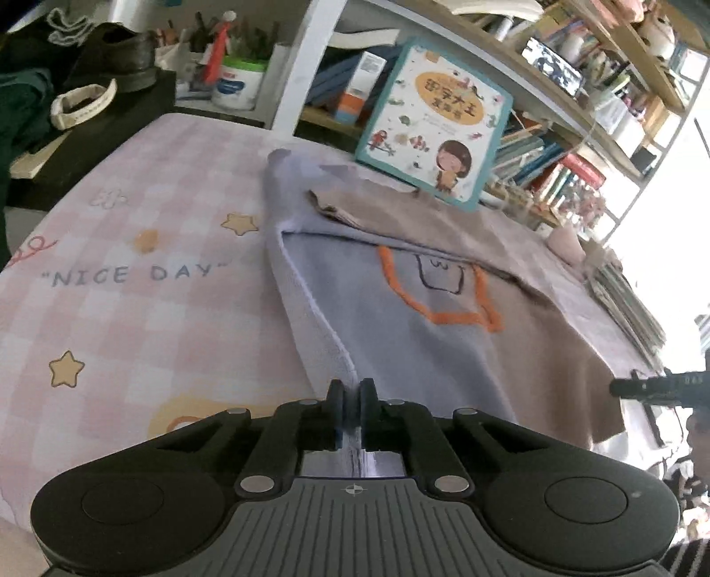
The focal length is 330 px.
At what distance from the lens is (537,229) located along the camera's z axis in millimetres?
748

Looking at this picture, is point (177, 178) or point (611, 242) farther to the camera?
point (611, 242)

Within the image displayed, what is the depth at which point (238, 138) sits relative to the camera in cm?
43.0

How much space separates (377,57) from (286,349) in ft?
1.712

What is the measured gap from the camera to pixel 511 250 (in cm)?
53.6

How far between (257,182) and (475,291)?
11.01 inches

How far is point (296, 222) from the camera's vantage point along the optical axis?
0.967 ft

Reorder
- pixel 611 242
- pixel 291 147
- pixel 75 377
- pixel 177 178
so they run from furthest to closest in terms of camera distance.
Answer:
pixel 611 242
pixel 291 147
pixel 177 178
pixel 75 377

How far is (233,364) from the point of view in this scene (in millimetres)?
194

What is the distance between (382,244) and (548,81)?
1.815ft

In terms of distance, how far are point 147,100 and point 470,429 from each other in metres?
0.535

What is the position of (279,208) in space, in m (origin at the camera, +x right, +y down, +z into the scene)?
(-0.074, -0.094, 0.305)

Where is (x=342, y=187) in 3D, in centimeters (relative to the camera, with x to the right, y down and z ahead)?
(-1.5, -14.2, 37.9)

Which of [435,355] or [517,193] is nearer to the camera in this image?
[435,355]

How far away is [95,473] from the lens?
5.0 cm

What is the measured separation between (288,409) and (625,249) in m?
1.119

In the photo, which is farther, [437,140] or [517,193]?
[517,193]

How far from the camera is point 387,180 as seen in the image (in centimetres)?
51.4

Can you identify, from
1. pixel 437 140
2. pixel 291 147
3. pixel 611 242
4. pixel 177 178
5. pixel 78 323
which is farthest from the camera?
pixel 611 242

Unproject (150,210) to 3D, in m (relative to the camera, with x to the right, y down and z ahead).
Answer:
(-0.189, -0.089, 0.254)

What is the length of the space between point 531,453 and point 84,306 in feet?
0.813

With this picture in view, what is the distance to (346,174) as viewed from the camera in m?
0.425

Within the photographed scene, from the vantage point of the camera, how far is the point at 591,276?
64.4 cm
